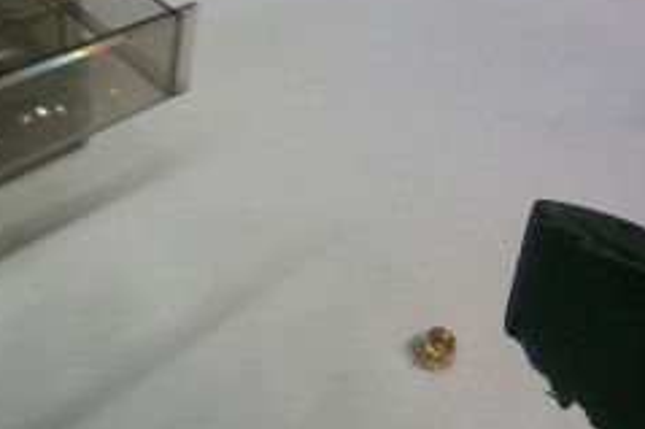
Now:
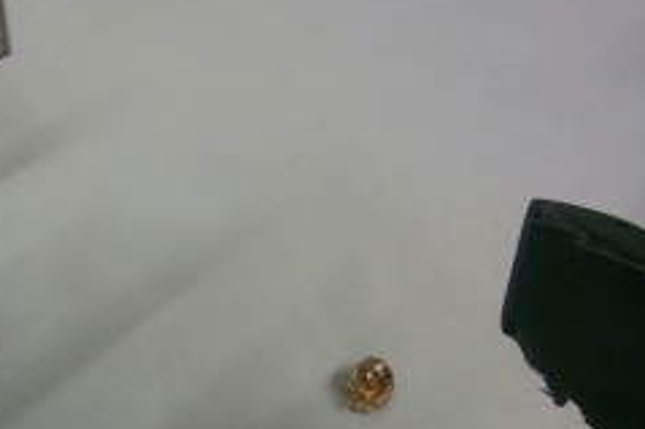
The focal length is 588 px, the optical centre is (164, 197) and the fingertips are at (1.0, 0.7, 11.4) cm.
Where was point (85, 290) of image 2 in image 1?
[203, 277]
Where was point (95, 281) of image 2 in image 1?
[211, 271]
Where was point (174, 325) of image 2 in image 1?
[276, 303]
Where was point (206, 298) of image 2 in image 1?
[301, 283]
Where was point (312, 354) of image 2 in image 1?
[388, 326]
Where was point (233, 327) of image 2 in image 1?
[324, 305]
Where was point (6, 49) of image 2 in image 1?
[183, 88]
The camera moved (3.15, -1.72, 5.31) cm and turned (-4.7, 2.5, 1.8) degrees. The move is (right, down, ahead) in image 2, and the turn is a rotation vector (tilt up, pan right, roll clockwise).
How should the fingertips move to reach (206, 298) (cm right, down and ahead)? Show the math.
Match in image 1: (301, 283)
Lens distortion: small
Without the rotation = (301, 283) rotated by (4.7, -2.5, -1.8) degrees = (275, 230)
Parallax in x = 275 - 206 = 69 px
Pixels from centre = 275 - 164 = 111 px
Depth = (focal length * move right - pixels from centre * move ahead) / parallax = (588 * 3.15 - 111 * 5.31) / 69 = (1852.2 - 589.41) / 69 = 1262.79 / 69 = 18.3 cm
Right of the camera = (x - centre x) * depth / focal length = (206 - 164) * 18.3 / 588 = 1.3 cm
Down from the camera = (y - centre y) * depth / focal length = (298 - 197) * 18.3 / 588 = 3.1 cm
From the fingertips = (right, down, depth) - fingertips = (1.3, 3.1, 18.3) - (1.0, 0.7, 11.4) = (0.3, 2.4, 6.9) cm
Would closing now pinch that exact spot? no
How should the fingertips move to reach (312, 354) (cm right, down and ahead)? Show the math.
Match in image 1: (388, 326)
Lens distortion: small
Without the rotation = (388, 326) rotated by (4.7, -2.5, -1.8) degrees = (359, 268)
Parallax in y = 268 - 354 = -86 px
Pixels from centre = 268 - 197 = 71 px
Depth = (focal length * move down - pixels from centre * move ahead) / parallax = (588 * (-1.72) - 71 * 5.31) / (-86) = (-1011.36 - 377.01) / (-86) = -1388.37 / (-86) = 16.1 cm
Right of the camera = (x - centre x) * depth / focal length = (312 - 164) * 16.1 / 588 = 4.1 cm
Down from the camera = (y - centre y) * depth / focal length = (354 - 197) * 16.1 / 588 = 4.3 cm
From the fingertips = (right, down, depth) - fingertips = (4.1, 4.3, 16.1) - (1.0, 0.7, 11.4) = (3.1, 3.6, 4.7) cm
Would closing now pinch that exact spot? no
